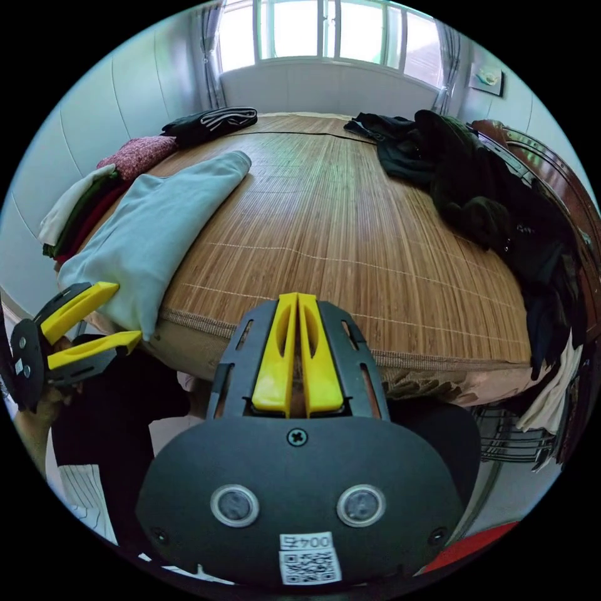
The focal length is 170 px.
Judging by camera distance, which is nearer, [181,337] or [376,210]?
[181,337]

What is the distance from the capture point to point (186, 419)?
22.49 inches

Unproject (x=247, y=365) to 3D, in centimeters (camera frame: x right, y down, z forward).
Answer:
(-2.3, 2.7, 7.2)

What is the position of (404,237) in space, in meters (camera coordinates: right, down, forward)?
(0.150, -0.097, 0.215)

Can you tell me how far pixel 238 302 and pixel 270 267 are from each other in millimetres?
51

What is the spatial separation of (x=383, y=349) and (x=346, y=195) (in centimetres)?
25.0

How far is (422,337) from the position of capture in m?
0.152

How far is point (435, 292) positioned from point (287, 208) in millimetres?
231

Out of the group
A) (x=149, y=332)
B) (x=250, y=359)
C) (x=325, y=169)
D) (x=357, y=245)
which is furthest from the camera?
(x=325, y=169)

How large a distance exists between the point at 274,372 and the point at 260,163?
441 millimetres

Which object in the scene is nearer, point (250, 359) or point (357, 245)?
point (250, 359)

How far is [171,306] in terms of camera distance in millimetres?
165

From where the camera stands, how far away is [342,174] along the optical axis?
0.290m

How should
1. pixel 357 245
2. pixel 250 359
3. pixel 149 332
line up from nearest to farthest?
1. pixel 250 359
2. pixel 149 332
3. pixel 357 245

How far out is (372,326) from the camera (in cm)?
15.8

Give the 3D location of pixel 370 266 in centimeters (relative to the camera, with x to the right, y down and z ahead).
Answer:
(8.0, -4.4, 18.9)

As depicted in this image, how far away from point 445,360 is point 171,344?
0.315m

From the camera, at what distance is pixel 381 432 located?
1.72 inches

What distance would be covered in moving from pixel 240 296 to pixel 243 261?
0.152 ft

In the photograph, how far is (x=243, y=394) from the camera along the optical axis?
6.1cm

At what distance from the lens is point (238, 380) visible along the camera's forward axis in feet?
0.217

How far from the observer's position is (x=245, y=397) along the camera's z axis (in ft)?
0.200

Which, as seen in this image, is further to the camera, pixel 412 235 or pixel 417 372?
pixel 412 235
